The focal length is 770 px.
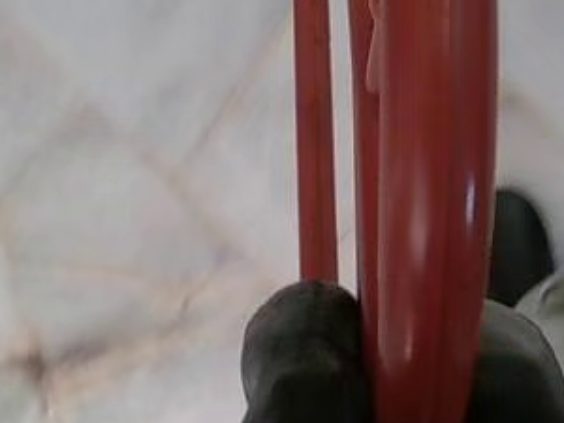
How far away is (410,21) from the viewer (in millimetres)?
64

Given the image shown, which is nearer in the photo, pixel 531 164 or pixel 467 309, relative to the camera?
pixel 467 309

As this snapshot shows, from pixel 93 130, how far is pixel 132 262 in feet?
0.382

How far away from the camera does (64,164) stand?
67.2 cm

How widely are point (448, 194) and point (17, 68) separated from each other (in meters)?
0.672

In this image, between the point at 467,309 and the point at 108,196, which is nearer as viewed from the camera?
the point at 467,309

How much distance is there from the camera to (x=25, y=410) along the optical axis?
68.1 centimetres

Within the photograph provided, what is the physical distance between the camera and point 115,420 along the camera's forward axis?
2.181 feet

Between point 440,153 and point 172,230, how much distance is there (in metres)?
0.602

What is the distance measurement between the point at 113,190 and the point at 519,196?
33.8cm

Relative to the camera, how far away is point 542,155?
1.922 ft

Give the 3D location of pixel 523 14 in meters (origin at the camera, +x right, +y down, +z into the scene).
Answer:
(0.187, -0.151, 0.588)

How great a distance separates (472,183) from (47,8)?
66.6cm

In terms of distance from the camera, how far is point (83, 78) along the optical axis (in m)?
0.666

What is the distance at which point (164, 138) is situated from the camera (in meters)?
0.653

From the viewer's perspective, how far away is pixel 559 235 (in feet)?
1.914

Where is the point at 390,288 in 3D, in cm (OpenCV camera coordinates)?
(0.9, 0.7, 6.2)

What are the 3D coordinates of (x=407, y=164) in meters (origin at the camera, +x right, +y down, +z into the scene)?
(0.010, -0.004, 0.062)

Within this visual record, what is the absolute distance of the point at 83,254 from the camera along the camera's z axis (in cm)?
67.0

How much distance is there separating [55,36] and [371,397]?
0.657 m
